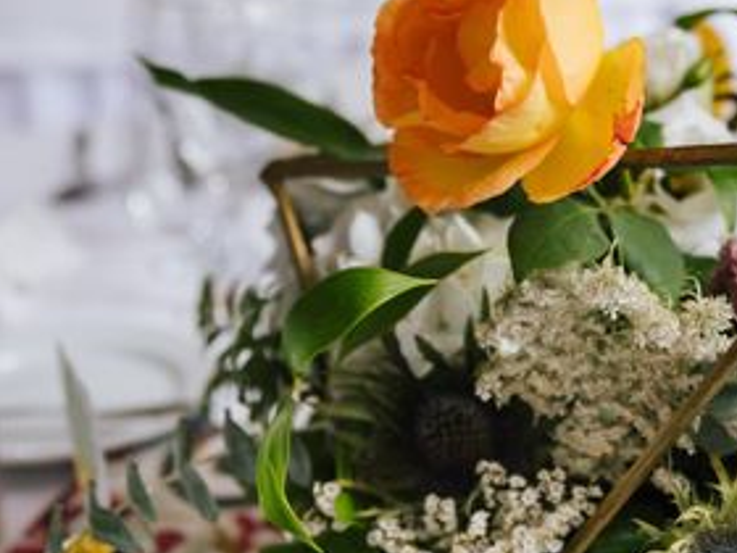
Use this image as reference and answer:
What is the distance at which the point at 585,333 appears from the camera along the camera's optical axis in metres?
0.55

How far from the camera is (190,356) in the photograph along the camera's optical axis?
3.45ft

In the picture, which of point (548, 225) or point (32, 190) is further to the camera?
point (32, 190)

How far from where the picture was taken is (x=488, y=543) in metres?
0.56

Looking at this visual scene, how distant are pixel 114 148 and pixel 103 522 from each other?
981 millimetres

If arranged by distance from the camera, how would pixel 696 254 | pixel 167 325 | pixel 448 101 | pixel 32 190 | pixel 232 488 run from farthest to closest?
pixel 32 190 → pixel 167 325 → pixel 232 488 → pixel 696 254 → pixel 448 101

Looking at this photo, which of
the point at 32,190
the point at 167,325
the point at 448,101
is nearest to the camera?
the point at 448,101

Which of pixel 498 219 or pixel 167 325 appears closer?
pixel 498 219

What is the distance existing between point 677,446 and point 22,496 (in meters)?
0.47

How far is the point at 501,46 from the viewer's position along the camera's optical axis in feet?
1.59

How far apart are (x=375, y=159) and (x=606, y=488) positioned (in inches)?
6.5

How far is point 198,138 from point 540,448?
0.69 m

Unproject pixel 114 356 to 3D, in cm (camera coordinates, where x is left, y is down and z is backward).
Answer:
(18, 6, -108)

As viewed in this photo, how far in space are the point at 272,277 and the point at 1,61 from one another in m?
1.74

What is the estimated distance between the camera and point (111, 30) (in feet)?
7.77

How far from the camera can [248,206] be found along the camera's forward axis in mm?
1331

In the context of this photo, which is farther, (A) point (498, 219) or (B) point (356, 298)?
(A) point (498, 219)

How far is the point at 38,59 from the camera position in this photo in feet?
7.81

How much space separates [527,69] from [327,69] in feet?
3.68

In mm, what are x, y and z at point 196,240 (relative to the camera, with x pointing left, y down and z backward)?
(141, -28, -1243)

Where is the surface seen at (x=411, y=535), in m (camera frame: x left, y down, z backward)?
(-0.02, 0.10, -0.58)

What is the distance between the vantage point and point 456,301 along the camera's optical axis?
0.60m

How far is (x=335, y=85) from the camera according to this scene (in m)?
1.34
